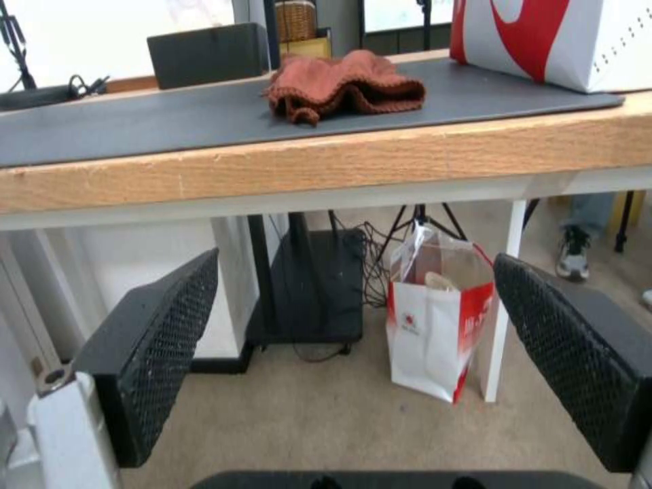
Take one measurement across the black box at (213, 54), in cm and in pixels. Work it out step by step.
True size: about 23.6 cm
Endpoints: (152, 63), (267, 47)
Size in pixels = sqrt((267 - 152)^2 + (63 - 47)^2) = 116 px
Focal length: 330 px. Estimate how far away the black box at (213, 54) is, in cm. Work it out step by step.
Distance from the camera = focal length * true size / size in pixels = 330 * 23.6 / 116 = 67.1 cm
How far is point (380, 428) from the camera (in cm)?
94.0
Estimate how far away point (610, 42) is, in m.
0.20
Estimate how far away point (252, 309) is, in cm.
126.4
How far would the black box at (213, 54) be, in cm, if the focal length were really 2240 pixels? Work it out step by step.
Distance from the camera = focal length * true size / size in pixels = 2240 * 23.6 / 116 = 455.7 cm
